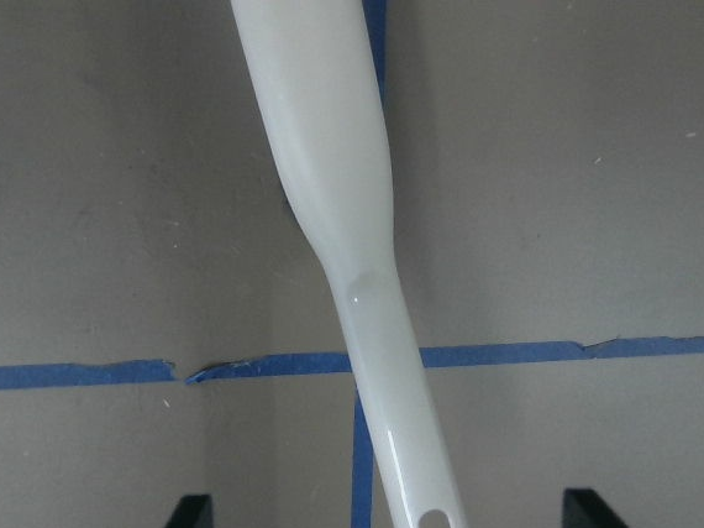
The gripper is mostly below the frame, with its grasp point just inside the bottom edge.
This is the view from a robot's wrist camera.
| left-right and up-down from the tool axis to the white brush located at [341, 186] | 1.2 centimetres left / 9.2 centimetres up |
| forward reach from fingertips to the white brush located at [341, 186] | 3.2 centimetres |
